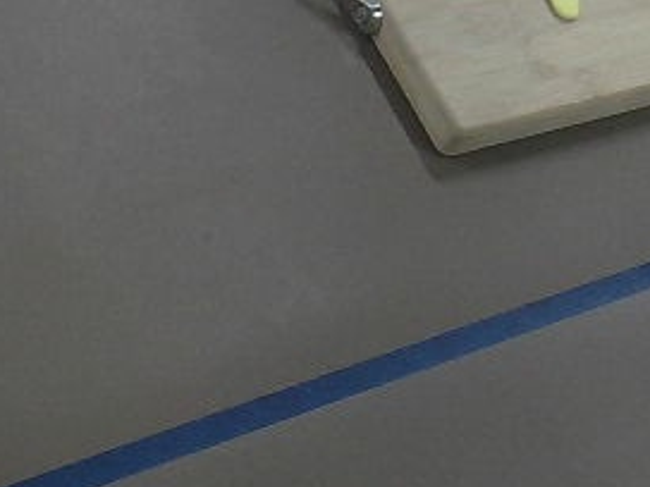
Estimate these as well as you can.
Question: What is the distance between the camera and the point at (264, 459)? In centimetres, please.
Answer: 35

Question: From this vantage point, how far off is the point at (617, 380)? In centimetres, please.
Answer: 41

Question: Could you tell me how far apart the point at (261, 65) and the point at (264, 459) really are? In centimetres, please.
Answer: 16

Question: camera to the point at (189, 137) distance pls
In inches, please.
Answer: 16

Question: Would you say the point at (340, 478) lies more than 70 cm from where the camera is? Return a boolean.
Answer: false

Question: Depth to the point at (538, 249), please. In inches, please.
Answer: 17

